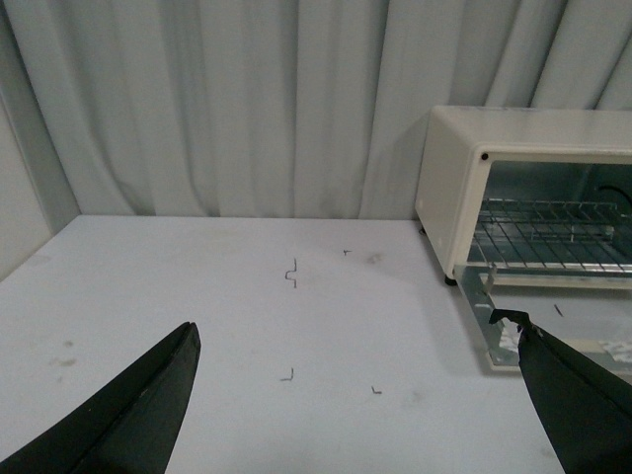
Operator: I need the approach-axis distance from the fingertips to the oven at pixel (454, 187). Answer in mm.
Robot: Roughly 370 mm ahead of the tips.
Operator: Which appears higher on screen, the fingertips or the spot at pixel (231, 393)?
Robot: The fingertips are higher in the photo.
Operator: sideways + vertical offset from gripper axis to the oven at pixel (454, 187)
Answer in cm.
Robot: Go 16.1 cm to the right and 11.1 cm down.
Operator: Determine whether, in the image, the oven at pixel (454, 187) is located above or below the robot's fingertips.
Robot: In the image, the oven at pixel (454, 187) is above the robot's fingertips.
